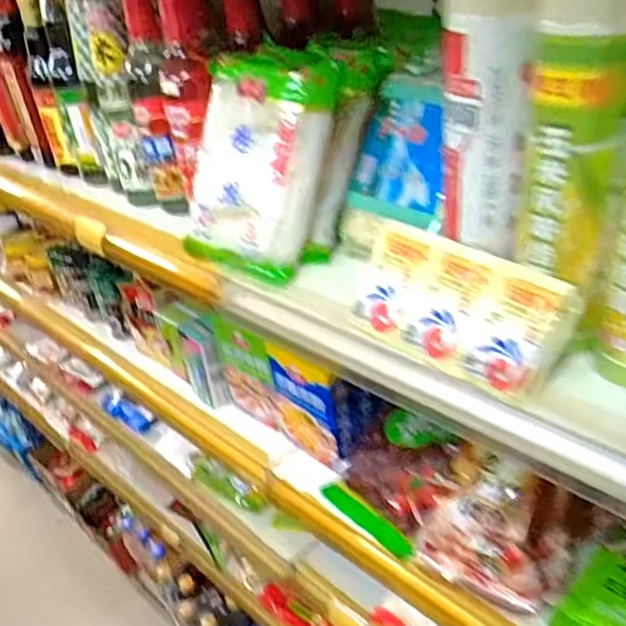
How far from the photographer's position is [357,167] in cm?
58.7

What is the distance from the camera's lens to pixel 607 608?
508 millimetres

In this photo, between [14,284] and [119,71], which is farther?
[14,284]

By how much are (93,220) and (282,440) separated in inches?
14.30

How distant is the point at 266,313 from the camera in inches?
22.75

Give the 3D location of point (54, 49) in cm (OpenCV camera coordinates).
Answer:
(-32.0, -32.5, 83.0)

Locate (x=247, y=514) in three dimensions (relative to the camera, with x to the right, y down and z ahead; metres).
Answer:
(-0.104, 0.321, 0.938)

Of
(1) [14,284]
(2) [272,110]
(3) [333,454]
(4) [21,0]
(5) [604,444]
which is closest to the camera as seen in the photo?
(5) [604,444]

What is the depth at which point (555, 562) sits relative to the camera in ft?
1.801

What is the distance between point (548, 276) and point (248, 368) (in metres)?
0.464

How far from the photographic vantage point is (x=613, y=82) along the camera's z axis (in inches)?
13.62

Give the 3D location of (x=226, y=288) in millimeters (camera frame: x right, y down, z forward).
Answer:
(-82, -22, 602)

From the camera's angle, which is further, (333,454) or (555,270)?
(333,454)

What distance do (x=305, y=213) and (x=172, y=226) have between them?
24.8cm

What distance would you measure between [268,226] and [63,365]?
0.933m

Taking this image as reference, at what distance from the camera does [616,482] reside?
1.143ft

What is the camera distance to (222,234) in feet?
1.969

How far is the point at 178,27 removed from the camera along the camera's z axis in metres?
0.636

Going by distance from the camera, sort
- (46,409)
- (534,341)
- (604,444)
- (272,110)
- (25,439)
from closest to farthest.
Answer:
1. (604,444)
2. (534,341)
3. (272,110)
4. (46,409)
5. (25,439)

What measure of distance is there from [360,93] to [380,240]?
173 mm

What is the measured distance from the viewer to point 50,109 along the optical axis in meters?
0.887

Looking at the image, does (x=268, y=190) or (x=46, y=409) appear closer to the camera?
(x=268, y=190)

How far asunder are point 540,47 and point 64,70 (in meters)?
0.664
